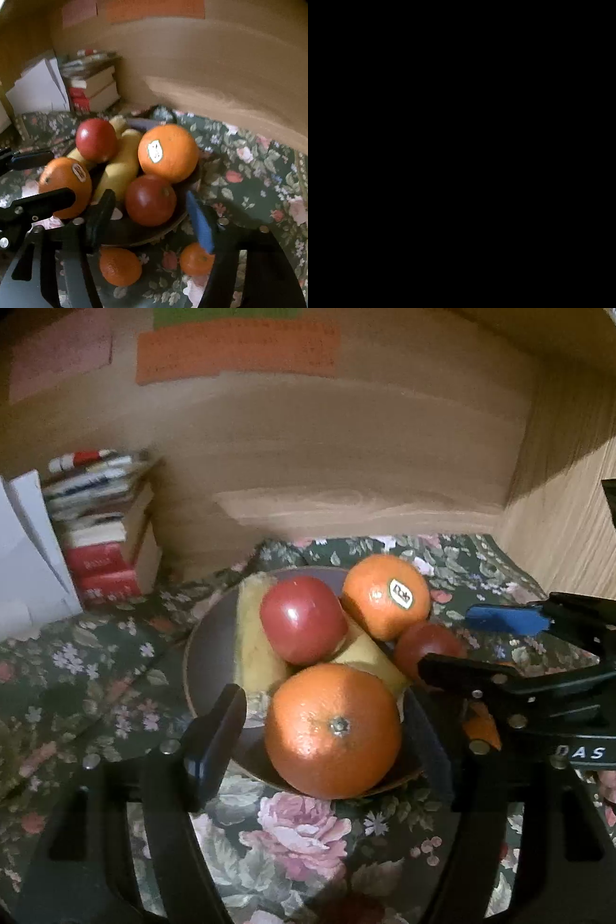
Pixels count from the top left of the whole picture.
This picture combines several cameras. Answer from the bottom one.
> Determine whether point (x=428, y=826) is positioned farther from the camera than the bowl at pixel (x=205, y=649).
no
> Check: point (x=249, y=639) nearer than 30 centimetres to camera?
yes
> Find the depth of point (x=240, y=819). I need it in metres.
0.126 metres
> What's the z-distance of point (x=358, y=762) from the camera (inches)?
4.1 inches
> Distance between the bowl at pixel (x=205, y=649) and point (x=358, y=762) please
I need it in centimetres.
13.0 centimetres
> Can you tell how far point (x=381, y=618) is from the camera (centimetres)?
19.0 centimetres
